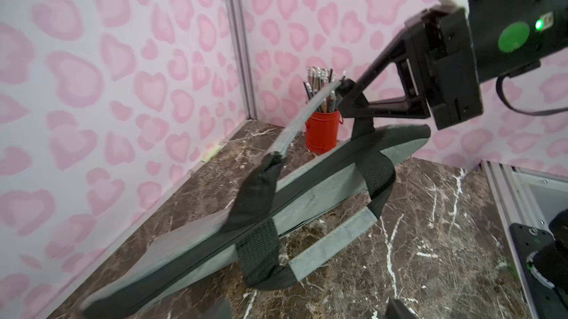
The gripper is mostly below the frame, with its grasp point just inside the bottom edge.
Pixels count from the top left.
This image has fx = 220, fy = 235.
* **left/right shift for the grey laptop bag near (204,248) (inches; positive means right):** -3
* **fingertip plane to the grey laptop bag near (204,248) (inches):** 3
